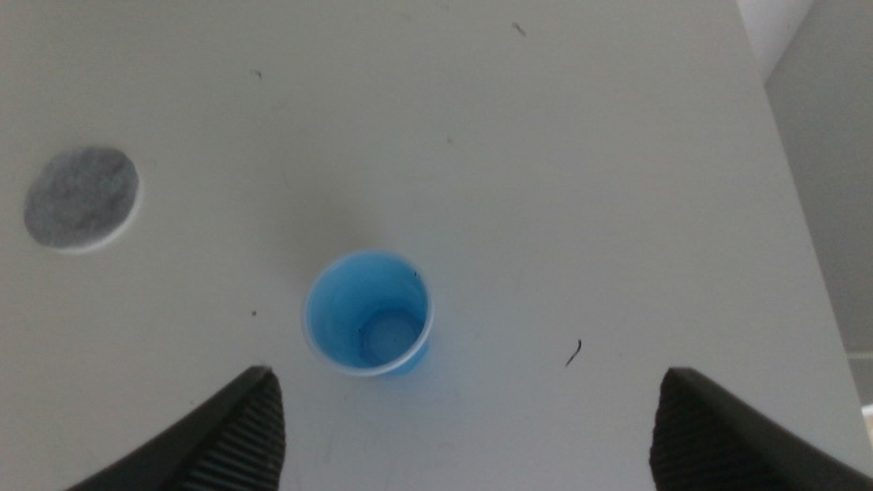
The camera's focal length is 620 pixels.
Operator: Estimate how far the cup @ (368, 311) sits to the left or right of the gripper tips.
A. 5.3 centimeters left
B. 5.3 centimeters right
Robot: A
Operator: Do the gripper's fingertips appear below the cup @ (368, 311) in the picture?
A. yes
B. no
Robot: A
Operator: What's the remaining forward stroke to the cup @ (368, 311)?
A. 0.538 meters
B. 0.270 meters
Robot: B
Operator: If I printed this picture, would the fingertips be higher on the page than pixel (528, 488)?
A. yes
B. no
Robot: A
